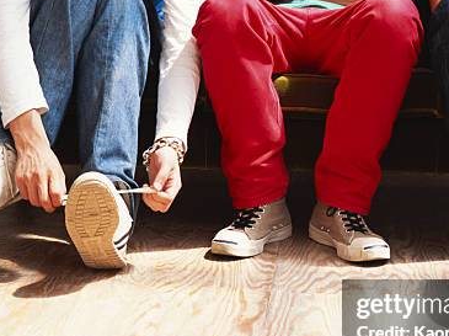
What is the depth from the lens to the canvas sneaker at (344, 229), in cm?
202.9
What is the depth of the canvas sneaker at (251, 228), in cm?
206.1
